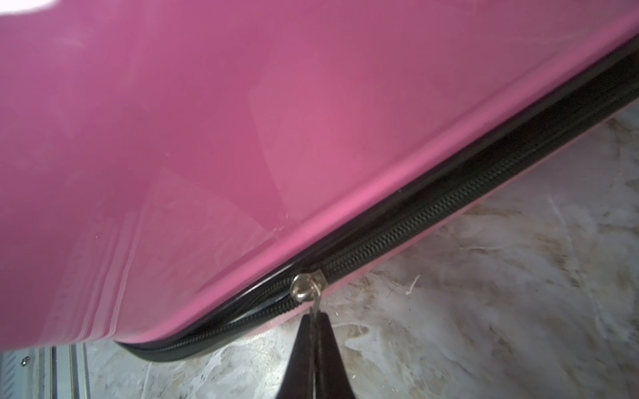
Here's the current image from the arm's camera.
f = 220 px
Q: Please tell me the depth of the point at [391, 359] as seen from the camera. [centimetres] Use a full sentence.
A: The camera sees the point at [391, 359] at a depth of 16.1 centimetres.
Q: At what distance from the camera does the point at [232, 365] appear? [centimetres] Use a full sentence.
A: The point at [232, 365] is at a depth of 19.8 centimetres.
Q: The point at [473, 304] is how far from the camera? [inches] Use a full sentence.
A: The range from the camera to the point at [473, 304] is 6.2 inches.
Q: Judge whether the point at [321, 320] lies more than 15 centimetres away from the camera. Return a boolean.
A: false
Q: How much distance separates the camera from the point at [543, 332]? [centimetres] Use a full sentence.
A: From the lens, the point at [543, 332] is about 14.1 centimetres away.
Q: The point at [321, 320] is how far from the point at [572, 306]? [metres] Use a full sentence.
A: The straight-line distance between the point at [572, 306] and the point at [321, 320] is 0.171 metres.
